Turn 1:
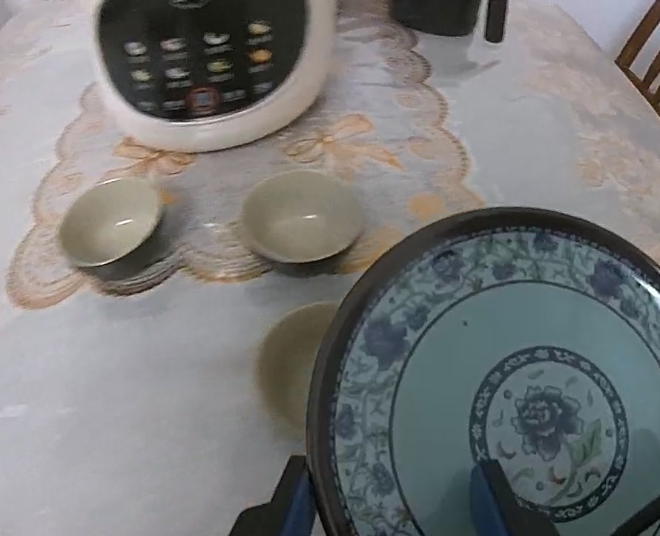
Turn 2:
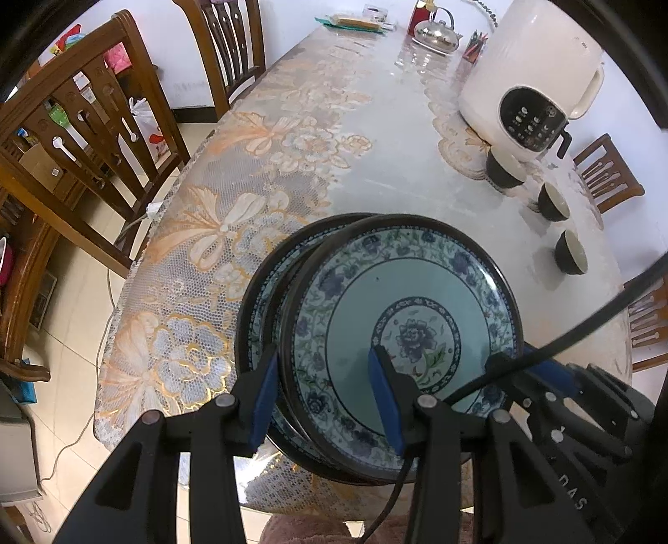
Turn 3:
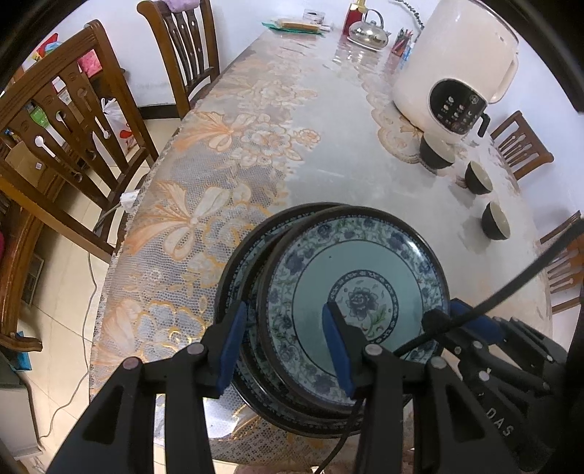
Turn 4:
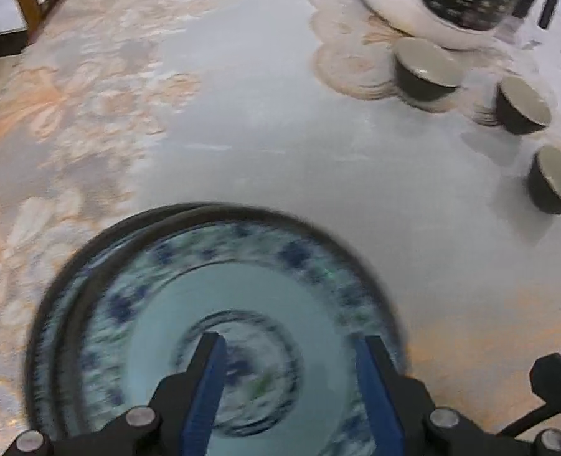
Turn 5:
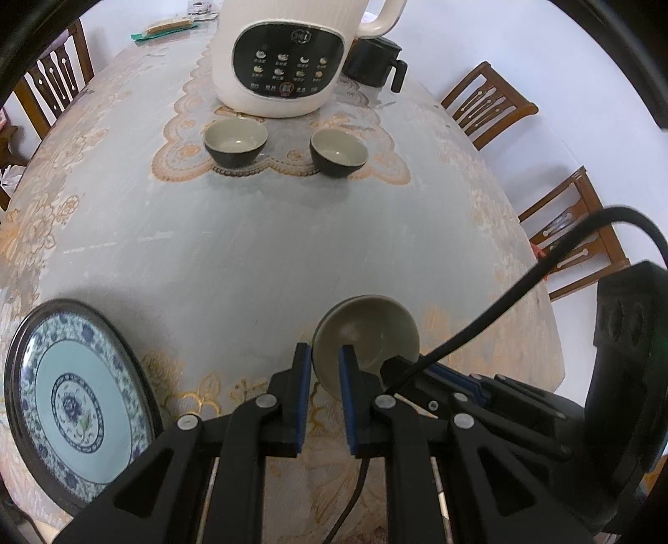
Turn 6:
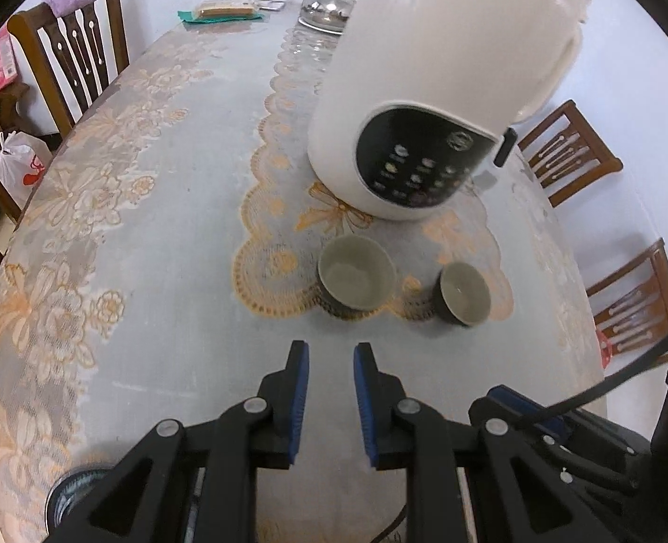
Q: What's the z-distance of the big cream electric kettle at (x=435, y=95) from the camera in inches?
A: Maybe 5.8 in.
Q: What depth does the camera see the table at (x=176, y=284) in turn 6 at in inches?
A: It's roughly 7.5 in from the lens.
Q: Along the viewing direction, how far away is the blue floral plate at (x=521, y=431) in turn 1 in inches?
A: I'd estimate 4.7 in.
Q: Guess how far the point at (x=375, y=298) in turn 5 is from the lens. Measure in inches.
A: Estimated at 5.3 in.
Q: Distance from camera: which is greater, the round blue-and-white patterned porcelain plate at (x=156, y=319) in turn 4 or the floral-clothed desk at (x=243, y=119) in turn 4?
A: Looks like the floral-clothed desk.
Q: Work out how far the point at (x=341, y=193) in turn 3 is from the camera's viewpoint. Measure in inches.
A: Around 8.1 in.
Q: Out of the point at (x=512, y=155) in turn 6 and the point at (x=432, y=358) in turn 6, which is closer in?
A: The point at (x=432, y=358) in turn 6 is closest.
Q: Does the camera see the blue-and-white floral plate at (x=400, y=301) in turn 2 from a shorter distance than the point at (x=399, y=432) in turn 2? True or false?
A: False.
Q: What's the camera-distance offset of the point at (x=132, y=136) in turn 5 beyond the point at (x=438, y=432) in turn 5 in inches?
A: 5.2 in farther.
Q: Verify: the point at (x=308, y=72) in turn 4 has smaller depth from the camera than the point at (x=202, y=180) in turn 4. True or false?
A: False.
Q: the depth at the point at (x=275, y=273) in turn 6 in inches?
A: It's about 8.6 in away.
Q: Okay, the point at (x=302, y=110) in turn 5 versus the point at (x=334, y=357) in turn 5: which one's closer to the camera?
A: Looks like the point at (x=334, y=357) in turn 5.
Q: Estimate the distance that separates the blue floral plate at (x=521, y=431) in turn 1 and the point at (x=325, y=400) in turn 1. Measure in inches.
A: About 2.4 in.
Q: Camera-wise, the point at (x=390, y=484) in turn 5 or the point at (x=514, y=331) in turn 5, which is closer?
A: The point at (x=390, y=484) in turn 5, it seems.
